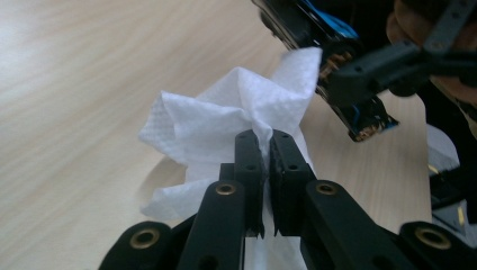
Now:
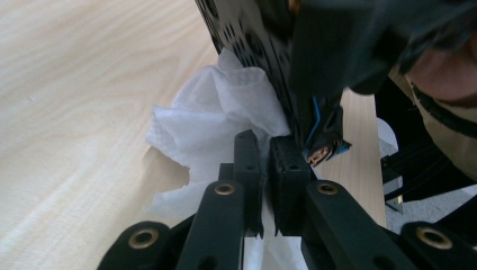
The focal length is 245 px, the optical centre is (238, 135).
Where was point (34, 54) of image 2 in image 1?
[156, 76]
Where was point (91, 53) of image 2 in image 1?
[189, 74]
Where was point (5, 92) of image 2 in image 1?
[143, 103]
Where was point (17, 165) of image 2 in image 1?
[155, 151]
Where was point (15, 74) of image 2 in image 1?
[147, 91]
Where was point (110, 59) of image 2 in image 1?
[202, 78]
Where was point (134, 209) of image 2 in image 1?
hidden
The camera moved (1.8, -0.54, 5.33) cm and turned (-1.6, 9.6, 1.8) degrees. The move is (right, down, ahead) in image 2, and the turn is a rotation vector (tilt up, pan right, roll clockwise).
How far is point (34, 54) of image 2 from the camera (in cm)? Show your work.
Same point in image 1: (156, 76)
Lens distortion: small
Without the rotation = (156, 76) rotated by (1.6, -9.6, -1.8) degrees = (104, 67)
Shift in x = 104 - 34 = 70 px
Pixels from centre = 104 - 238 = -134 px
Depth = (focal length * move right - pixels from centre * move ahead) / shift = (245 * 1.8 - (-134) * 5.33) / 70 = (441 - (-714.22)) / 70 = 1155.22 / 70 = 16.5 cm
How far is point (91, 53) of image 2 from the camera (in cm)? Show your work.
Same point in image 1: (189, 74)
Lens distortion: small
Without the rotation = (189, 74) rotated by (1.6, -9.6, -1.8) degrees = (142, 66)
Shift in x = 142 - 91 = 51 px
Pixels from centre = 142 - 238 = -96 px
Depth = (focal length * move right - pixels from centre * move ahead) / shift = (245 * 1.8 - (-96) * 5.33) / 51 = (441 - (-511.68)) / 51 = 952.68 / 51 = 18.7 cm
